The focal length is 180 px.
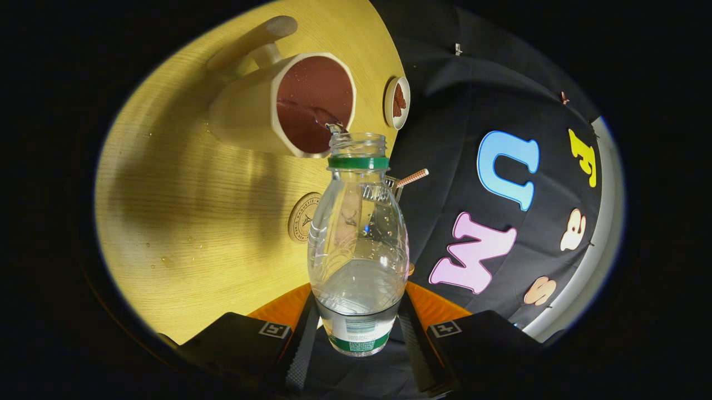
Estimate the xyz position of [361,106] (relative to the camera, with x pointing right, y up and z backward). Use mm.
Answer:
(-2, 261, -355)

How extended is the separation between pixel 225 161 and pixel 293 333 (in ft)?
0.621

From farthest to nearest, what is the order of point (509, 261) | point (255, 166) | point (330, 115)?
point (509, 261), point (255, 166), point (330, 115)

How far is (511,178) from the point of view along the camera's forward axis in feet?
1.760

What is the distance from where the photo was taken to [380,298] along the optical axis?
0.305 feet

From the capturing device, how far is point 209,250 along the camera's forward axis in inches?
5.75

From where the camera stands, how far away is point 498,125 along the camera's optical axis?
0.538m

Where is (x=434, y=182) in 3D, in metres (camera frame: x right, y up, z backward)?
(0.275, 0.108, -0.647)

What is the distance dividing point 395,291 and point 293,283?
28.2cm

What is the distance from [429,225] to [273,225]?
0.567 m

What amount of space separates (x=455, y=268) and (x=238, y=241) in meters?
0.716

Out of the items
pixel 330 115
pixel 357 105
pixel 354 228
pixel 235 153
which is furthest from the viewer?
pixel 357 105

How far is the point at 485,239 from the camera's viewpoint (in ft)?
1.895

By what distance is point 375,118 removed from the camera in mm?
435

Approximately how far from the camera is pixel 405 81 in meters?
0.477

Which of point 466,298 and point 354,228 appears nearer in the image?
point 354,228

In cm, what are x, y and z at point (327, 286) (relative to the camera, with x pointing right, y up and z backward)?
(-2.0, -5.3, -9.5)

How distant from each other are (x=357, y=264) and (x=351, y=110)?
0.132 metres

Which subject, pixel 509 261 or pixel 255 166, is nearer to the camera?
pixel 255 166

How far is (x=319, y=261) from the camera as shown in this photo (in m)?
0.096

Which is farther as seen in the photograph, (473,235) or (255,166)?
(473,235)

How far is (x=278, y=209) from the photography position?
0.239 metres

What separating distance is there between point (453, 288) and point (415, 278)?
0.177m
